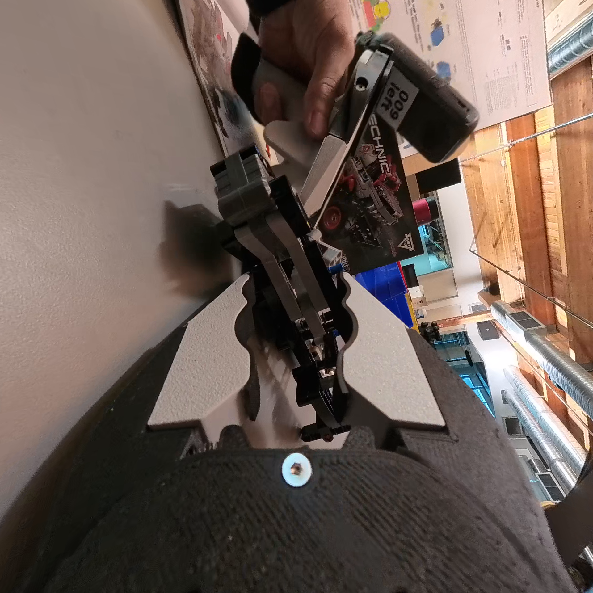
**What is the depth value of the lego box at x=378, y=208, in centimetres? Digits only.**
37.2

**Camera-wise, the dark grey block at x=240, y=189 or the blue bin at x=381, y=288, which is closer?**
dark grey block

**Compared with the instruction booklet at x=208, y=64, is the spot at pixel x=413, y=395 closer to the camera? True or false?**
true

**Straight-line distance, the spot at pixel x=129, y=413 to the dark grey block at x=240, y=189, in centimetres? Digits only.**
8.9

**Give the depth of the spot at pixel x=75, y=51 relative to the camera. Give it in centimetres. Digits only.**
9.9

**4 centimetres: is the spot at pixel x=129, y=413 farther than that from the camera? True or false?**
true

